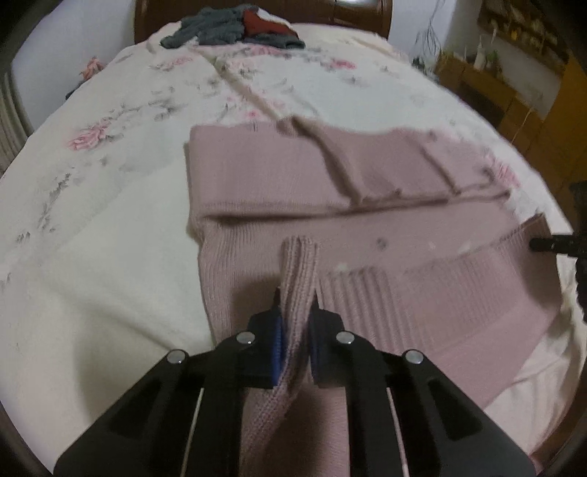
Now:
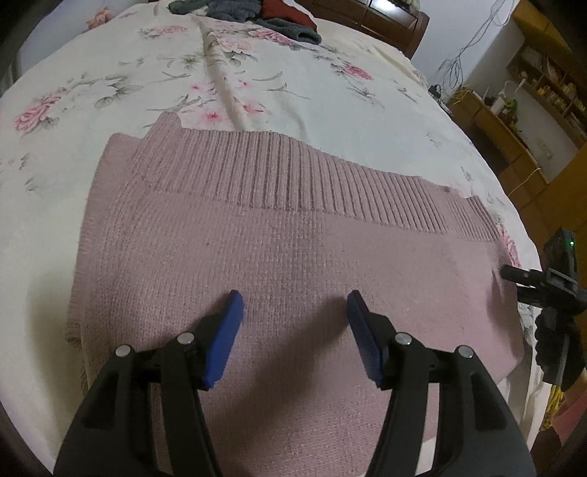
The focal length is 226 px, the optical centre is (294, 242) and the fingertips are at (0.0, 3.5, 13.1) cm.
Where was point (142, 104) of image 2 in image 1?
[196, 113]
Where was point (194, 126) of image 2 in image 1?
[242, 121]
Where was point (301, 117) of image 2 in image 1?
[312, 105]
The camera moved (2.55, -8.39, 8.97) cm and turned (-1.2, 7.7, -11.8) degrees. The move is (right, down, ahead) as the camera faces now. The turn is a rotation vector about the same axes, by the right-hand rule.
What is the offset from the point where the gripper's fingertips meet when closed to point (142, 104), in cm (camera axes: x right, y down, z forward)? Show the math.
In image 1: (196, 113)
Lens distortion: too large to triangulate
Depth ≈ 17.6 cm
Right of the camera ≈ -17.3 cm
Down from the camera ≈ -15.7 cm
From the fingertips = (right, down, depth) - fingertips = (-17.3, -15.7, 17.6) - (0.0, 3.5, 13.1) = (-17.3, -19.2, 4.5) cm
Between the fingers? no
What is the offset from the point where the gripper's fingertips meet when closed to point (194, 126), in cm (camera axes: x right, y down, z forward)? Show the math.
In image 1: (242, 121)
Lens distortion: too large to triangulate
Depth ≈ 18.6 cm
Right of the camera ≈ -9.8 cm
Down from the camera ≈ -11.5 cm
From the fingertips = (right, down, depth) - fingertips = (-9.8, -11.5, 18.6) - (0.0, 3.5, 13.1) = (-9.8, -15.0, 5.5) cm
Between the fingers? no
